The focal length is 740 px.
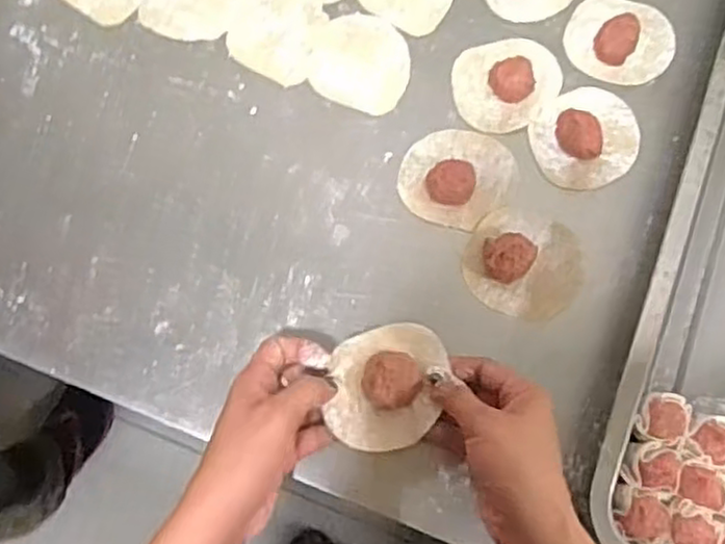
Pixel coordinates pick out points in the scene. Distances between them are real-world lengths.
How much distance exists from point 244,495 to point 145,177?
10.23 inches

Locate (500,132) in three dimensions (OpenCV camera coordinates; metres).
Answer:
(0.105, -0.105, 0.550)

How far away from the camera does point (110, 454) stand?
1.28 m

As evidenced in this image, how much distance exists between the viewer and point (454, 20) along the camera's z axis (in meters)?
0.58

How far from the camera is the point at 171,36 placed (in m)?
0.58

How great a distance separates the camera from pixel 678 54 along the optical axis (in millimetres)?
560

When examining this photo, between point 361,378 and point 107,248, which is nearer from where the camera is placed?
point 361,378

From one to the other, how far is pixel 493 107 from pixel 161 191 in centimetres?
25.4

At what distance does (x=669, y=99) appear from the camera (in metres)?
0.55

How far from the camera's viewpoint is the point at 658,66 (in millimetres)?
559

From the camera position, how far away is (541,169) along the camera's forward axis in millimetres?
543

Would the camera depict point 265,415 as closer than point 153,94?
Yes

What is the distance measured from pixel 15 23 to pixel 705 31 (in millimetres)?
542

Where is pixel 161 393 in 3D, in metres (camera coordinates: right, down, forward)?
(-0.133, 0.081, 0.511)

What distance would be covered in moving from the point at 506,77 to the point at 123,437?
98.8cm

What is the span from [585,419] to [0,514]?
805 mm

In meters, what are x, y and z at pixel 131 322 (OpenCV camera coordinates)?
(-0.157, 0.034, 0.523)

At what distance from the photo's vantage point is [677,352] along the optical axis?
0.50 metres

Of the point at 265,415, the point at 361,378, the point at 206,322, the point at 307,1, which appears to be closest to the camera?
the point at 265,415

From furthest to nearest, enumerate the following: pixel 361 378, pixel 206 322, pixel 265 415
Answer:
pixel 206 322, pixel 361 378, pixel 265 415

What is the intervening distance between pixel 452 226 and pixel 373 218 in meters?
0.06

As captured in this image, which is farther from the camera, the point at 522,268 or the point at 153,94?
the point at 153,94

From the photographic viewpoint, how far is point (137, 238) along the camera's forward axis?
54.2cm
